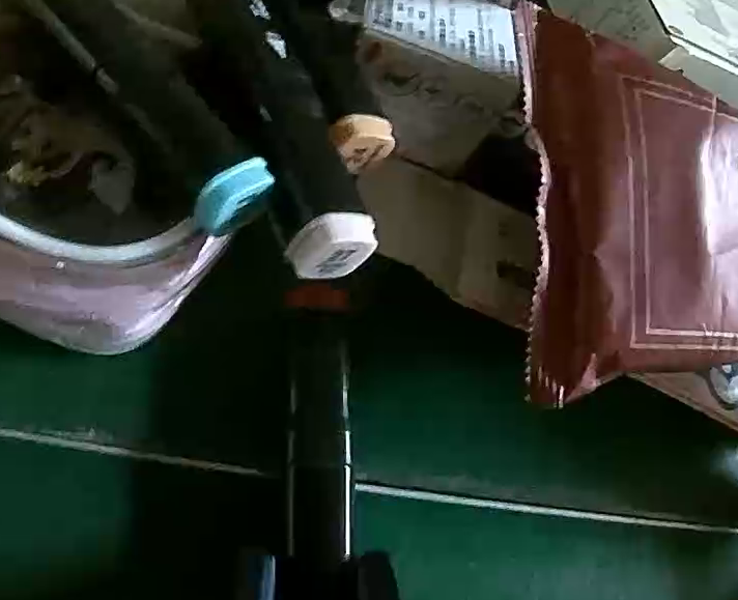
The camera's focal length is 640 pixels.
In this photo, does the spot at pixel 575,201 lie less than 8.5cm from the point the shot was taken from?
no

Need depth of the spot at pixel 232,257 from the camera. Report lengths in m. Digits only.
0.144

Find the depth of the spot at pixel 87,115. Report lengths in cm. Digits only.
10.7

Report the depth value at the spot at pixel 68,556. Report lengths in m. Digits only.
0.109

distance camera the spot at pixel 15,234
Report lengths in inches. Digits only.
3.7

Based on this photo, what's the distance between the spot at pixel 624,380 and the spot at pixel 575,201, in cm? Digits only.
6.9

